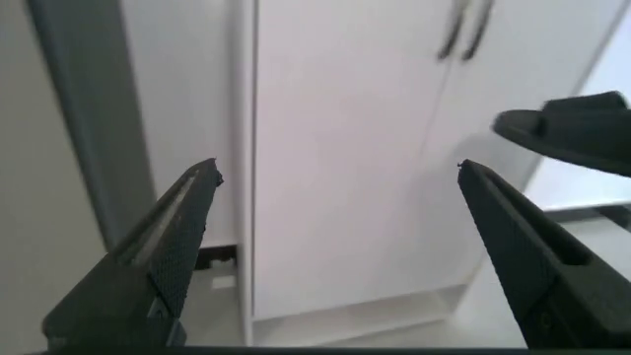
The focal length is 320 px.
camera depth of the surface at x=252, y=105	24.5 centimeters
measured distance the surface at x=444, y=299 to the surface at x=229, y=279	38.1 centimeters
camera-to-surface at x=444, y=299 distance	55.0 centimeters
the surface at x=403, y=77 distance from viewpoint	26.0 centimeters
